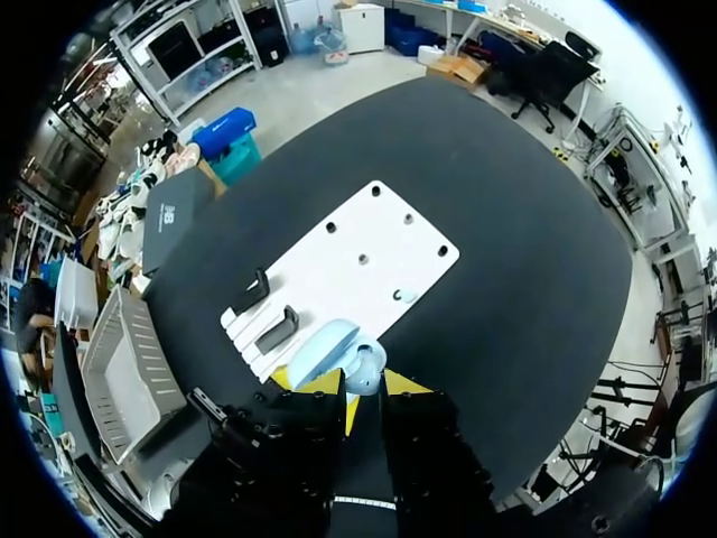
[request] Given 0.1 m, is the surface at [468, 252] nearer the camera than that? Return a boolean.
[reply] False
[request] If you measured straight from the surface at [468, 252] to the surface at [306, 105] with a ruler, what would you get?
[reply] Approx. 1.87 m.
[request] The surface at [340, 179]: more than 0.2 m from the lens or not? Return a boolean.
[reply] True
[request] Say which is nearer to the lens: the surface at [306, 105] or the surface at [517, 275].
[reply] The surface at [517, 275].
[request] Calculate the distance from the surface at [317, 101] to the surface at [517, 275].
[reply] Approx. 1.93 m.
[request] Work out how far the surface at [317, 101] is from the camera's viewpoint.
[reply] Approx. 1.45 m.
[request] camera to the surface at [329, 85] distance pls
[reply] Approx. 1.51 m.
